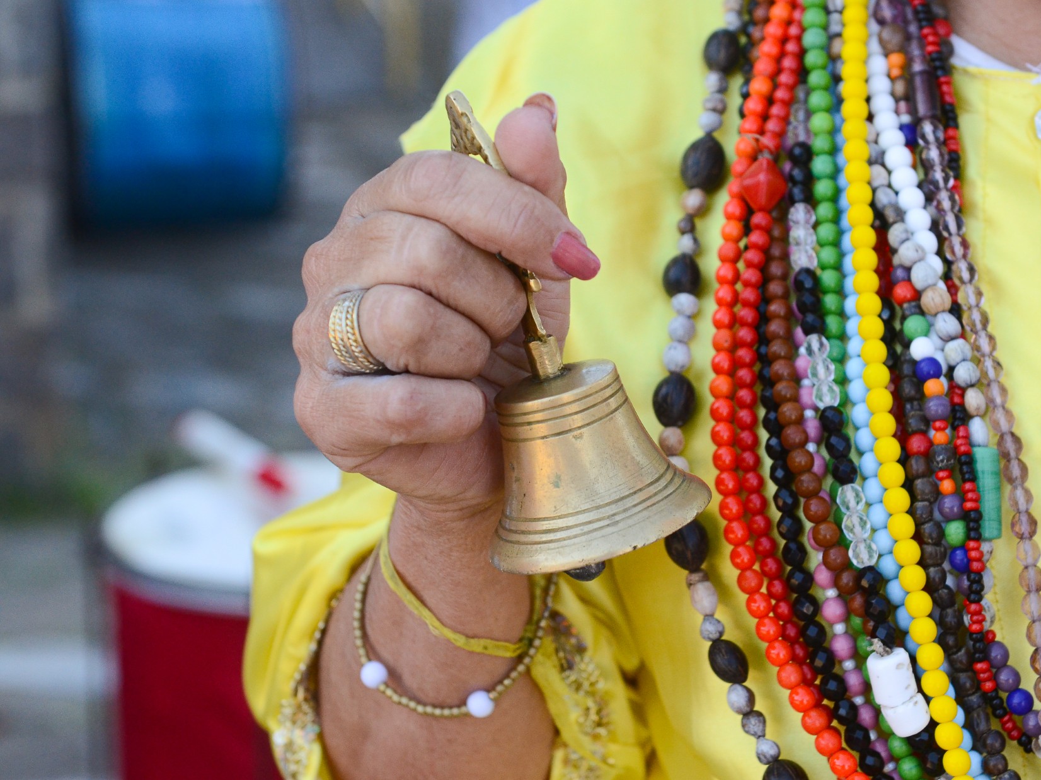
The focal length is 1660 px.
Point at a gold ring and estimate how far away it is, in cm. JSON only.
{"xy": [351, 337], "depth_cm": 42.8}
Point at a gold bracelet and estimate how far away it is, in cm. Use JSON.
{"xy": [477, 697], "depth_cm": 53.2}
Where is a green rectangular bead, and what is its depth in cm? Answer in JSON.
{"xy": [989, 490], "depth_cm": 51.7}
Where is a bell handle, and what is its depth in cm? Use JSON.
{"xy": [530, 282], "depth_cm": 44.8}
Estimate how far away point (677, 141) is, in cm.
57.3
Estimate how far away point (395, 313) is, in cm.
42.0
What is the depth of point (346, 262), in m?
0.443
